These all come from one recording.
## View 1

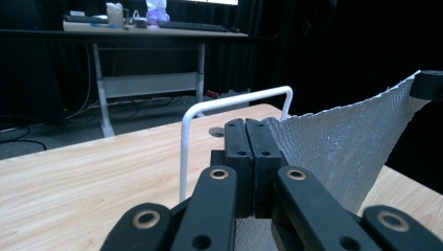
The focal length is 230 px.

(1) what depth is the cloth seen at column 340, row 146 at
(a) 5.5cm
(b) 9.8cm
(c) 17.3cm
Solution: c
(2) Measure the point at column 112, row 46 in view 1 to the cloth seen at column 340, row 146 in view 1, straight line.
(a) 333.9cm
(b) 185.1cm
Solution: b
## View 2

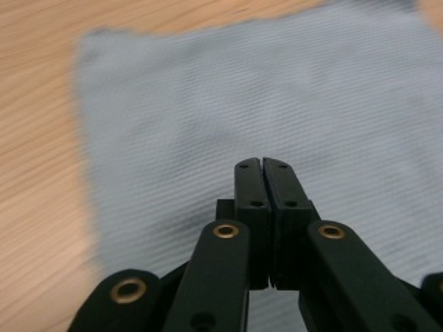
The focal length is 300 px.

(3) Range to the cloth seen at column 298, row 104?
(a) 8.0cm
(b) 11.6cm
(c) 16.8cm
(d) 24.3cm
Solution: c
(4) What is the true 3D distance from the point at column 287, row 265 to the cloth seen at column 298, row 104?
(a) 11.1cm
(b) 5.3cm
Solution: a
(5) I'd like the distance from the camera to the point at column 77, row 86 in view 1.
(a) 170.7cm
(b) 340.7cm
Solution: a
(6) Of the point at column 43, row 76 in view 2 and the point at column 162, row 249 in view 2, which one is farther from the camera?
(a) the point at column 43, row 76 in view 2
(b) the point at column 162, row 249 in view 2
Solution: a
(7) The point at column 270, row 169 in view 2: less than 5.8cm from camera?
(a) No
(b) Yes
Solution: a
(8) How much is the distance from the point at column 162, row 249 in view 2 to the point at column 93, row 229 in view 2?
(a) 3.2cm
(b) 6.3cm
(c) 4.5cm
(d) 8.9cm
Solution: a
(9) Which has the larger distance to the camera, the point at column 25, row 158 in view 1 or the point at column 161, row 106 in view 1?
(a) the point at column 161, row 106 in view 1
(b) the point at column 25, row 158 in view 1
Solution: a
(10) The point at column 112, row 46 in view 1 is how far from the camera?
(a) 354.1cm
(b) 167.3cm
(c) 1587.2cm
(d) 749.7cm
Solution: b
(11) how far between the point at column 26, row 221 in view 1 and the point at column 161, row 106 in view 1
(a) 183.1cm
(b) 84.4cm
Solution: a
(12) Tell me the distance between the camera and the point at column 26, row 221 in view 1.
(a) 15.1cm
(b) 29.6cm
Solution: b
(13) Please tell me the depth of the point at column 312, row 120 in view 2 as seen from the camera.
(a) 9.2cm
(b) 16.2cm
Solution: b
